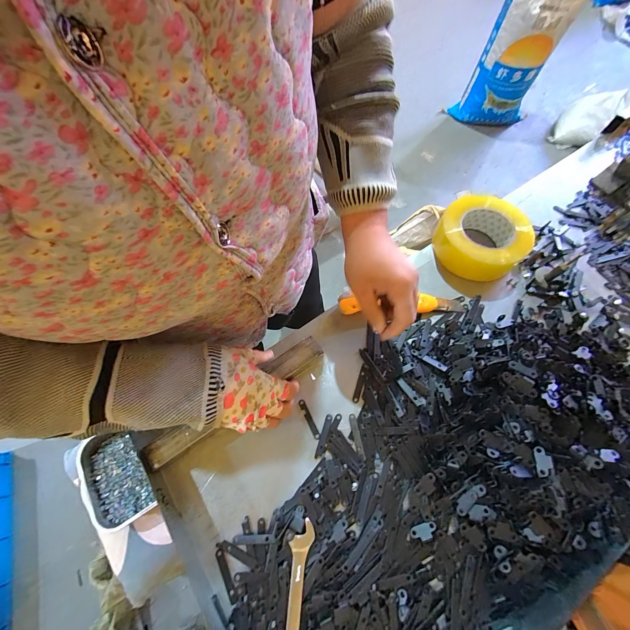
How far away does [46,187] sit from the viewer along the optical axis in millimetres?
128

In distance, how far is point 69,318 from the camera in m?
0.186

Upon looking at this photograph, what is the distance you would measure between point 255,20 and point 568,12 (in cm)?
202.7

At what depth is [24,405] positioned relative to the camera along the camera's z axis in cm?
21.6

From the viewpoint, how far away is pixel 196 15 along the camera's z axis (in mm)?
134

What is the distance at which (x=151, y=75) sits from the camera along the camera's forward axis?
0.437ft

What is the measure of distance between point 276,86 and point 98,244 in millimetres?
142

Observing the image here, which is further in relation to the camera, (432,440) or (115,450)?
(115,450)

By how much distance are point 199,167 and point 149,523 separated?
0.626 meters

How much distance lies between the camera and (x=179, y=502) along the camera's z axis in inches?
12.98

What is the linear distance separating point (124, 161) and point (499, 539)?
17.99 inches

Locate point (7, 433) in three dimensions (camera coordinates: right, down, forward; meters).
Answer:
(-0.240, 0.092, 0.221)

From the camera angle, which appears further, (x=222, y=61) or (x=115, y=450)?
(x=115, y=450)

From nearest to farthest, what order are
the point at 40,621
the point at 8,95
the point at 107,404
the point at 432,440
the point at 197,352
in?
the point at 8,95 < the point at 107,404 < the point at 197,352 < the point at 432,440 < the point at 40,621

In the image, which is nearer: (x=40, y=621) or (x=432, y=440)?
(x=432, y=440)

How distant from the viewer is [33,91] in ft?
0.377

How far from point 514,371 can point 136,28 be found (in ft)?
1.388

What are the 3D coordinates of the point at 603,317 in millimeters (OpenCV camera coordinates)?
(418, 4, 412)

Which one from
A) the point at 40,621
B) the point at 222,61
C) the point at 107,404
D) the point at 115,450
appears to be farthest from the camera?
the point at 40,621

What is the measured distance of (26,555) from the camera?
964mm

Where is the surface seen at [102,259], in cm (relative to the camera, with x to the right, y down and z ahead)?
(-12.3, -3.2, 16.4)

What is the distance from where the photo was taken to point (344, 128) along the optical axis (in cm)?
28.6

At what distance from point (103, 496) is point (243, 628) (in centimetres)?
40.0
